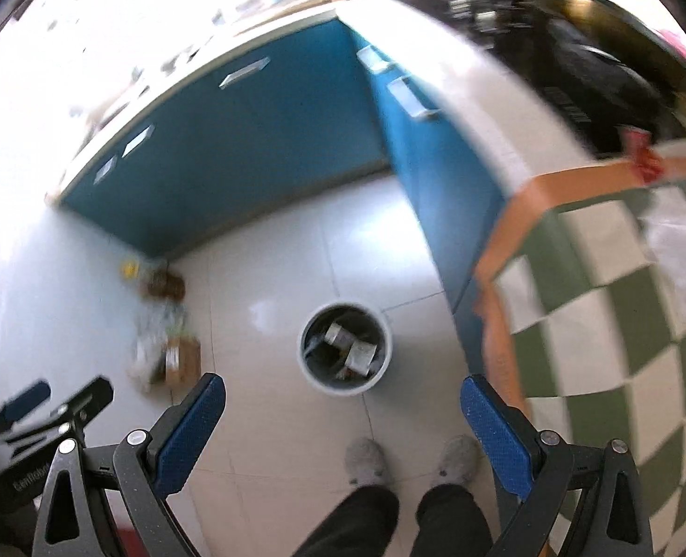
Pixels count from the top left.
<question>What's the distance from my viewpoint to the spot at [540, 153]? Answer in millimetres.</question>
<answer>Roughly 220 mm</answer>
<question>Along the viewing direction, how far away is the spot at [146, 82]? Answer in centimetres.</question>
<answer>Roughly 75.1 cm</answer>
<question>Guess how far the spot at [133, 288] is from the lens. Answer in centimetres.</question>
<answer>Roughly 106.0 cm</answer>
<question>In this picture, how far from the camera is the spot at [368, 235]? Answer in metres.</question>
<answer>Roughly 1.075 m</answer>
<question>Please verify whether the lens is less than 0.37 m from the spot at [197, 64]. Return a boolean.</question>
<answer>False</answer>
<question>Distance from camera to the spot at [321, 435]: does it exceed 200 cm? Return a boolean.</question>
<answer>False</answer>
